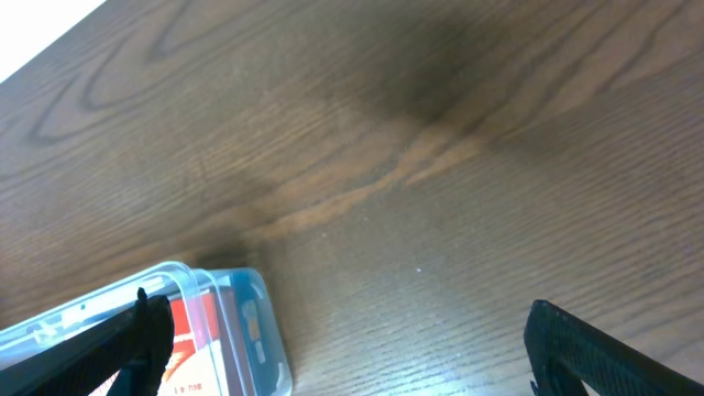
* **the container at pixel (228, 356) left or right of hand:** left
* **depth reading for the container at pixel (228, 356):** 24.7 centimetres
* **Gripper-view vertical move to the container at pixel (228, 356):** down
